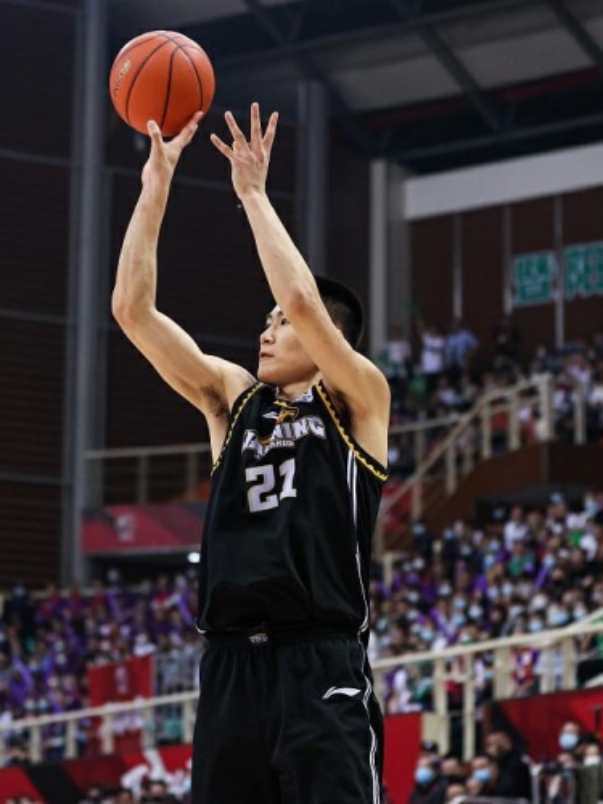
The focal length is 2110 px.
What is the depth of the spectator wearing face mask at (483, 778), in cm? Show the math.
Endpoints: (485, 754), (482, 796)
Physical size: about 31.2 cm
Size in pixels = sqrt((485 - 482)^2 + (796 - 754)^2) = 42 px
Distance = focal length * physical size / size in pixels = 2110 * 31.2 / 42 = 1567.4 cm
